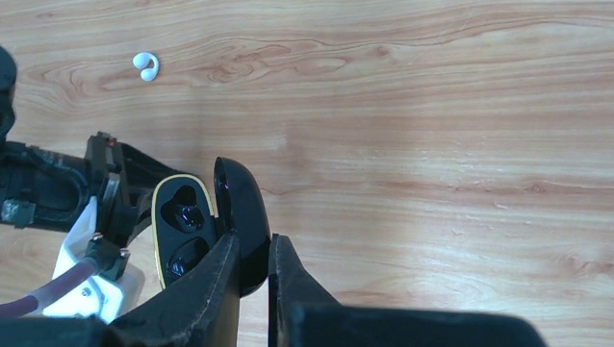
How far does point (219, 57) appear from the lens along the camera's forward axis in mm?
391

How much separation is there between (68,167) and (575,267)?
0.37m

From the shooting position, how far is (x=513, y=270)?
32.5 cm

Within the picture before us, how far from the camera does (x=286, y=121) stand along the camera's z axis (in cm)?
37.3

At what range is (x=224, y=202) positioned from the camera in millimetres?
143

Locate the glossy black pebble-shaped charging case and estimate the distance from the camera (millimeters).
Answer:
(178, 227), 150 millimeters

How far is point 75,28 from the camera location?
1.423ft

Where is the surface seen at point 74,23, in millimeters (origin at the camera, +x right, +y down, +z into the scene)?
(-255, -165, 435)

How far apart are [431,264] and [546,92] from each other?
0.15m

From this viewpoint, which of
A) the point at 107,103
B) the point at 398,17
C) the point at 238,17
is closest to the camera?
the point at 398,17

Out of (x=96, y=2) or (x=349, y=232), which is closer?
(x=349, y=232)

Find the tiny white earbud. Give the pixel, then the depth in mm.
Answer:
(145, 64), 401 mm

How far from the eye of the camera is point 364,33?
0.36 metres

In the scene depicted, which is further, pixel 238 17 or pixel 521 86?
pixel 238 17

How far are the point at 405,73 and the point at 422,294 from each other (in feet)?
0.59

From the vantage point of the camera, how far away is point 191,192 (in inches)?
6.28

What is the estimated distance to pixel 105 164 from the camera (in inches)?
10.96

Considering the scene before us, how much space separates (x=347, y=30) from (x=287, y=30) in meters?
0.05

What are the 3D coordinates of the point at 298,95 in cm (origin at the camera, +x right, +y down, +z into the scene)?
(-0.8, -6.9, 37.1)
